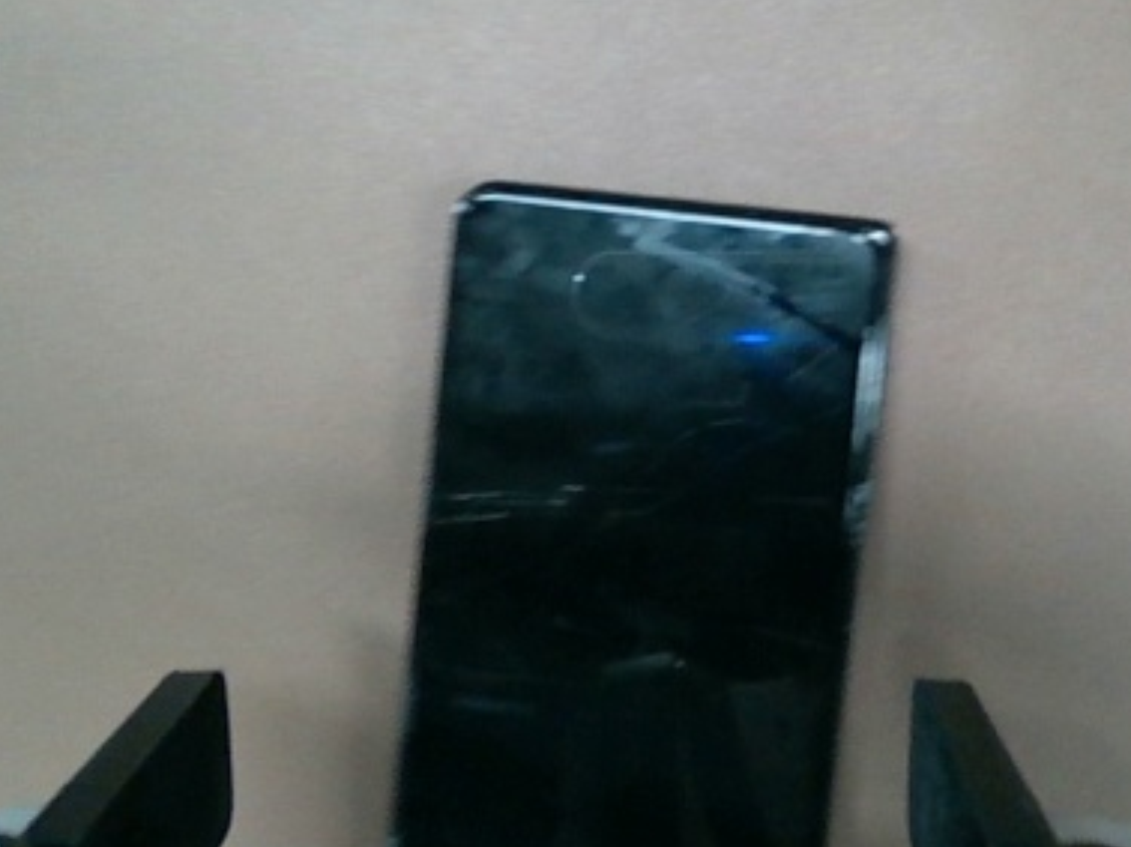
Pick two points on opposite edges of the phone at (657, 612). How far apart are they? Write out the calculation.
True span ≈ 7.1 cm
Endpoints: (419, 587), (848, 633)
Span in the image = sqrt((848 - 419)^2 + (633 - 587)^2) = 431 px
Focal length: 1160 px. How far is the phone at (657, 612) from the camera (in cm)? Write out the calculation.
Depth = focal length * true span / span in the image = 1160 * 7.1 / 431 = 19.1 cm
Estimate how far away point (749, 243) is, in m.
0.186
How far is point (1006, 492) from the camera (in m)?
0.191
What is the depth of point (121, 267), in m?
0.204
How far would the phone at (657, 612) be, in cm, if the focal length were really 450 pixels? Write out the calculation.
Depth = focal length * true span / span in the image = 450 * 7.1 / 431 = 7.4 cm
